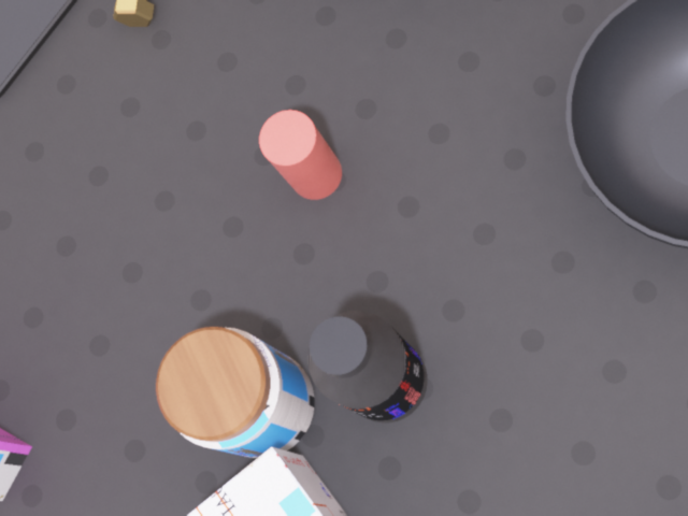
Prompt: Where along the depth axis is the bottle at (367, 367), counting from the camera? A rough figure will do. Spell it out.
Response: six hundred twelve millimetres

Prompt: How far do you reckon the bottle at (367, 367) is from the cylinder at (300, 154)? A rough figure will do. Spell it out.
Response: one hundred fifty-two millimetres

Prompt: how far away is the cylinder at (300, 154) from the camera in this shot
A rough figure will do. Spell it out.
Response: six hundred ninety-nine millimetres

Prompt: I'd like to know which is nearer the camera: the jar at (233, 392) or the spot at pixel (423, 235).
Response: the jar at (233, 392)

